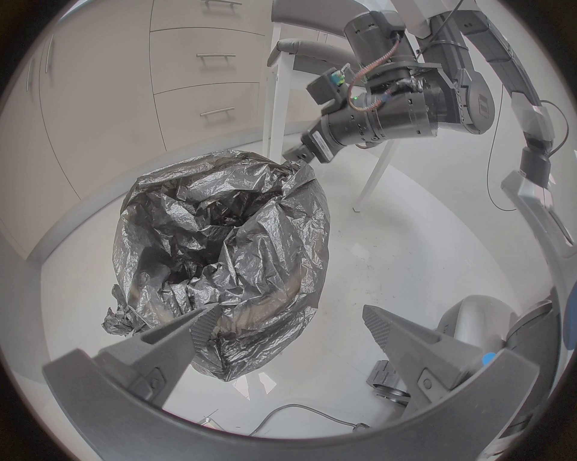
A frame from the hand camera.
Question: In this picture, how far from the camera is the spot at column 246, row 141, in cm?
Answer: That's 78.3 cm.

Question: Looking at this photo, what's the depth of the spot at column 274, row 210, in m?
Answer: The depth is 0.126 m.

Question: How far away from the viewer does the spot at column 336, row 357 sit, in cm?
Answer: Estimated at 27.0 cm.

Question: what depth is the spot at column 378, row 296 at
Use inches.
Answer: It's roughly 14.8 in from the lens.

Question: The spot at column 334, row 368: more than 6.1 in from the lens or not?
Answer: yes

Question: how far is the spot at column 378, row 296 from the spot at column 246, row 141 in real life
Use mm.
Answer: approx 931 mm

